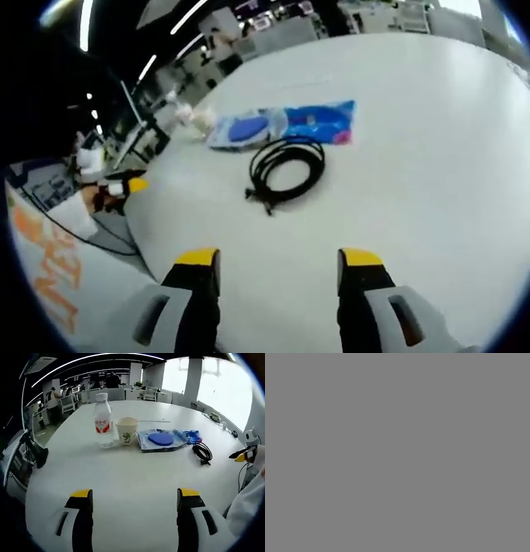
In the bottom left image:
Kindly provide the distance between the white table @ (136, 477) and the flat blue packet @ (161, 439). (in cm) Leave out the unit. 18.3
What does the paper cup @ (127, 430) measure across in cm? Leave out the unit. 5.8
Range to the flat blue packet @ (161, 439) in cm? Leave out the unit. 32.4
